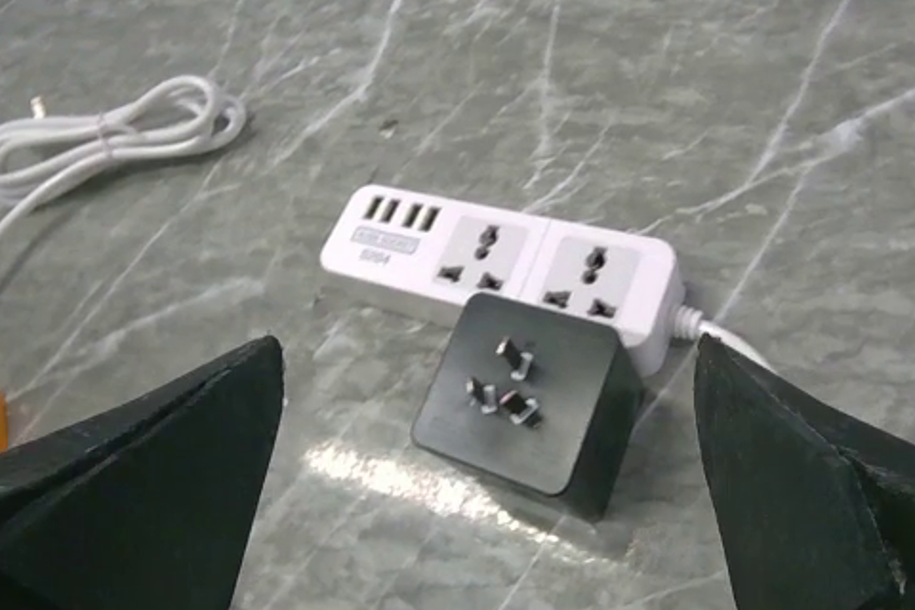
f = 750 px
Measured from the gripper's fingertips, the closer of the black cube socket @ [536, 393] and the white power strip @ [412, 254] is the black cube socket.
To get the metal pin @ [519, 359] to the position of the black cube socket @ [536, 393], move it in camera terms 0.6 cm right, 1.1 cm down and 0.5 cm back.
